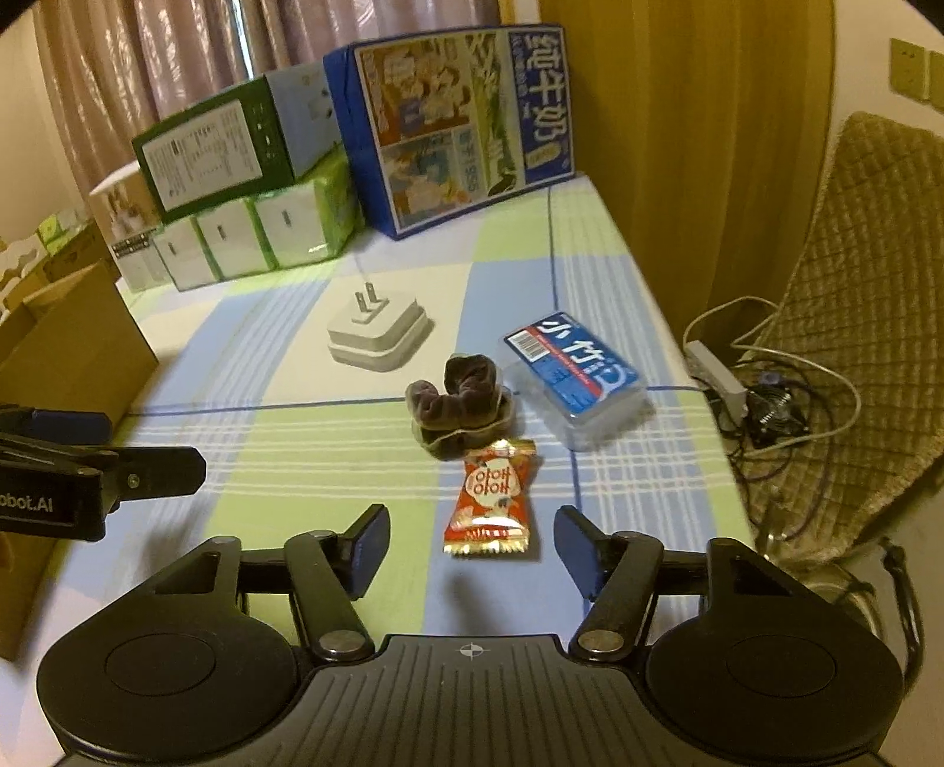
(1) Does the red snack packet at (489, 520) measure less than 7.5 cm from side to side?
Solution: yes
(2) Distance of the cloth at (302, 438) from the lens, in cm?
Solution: 28.2 cm
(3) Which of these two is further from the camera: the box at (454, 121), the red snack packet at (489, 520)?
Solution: the box
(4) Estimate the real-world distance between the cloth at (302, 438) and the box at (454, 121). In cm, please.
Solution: 36.6 cm
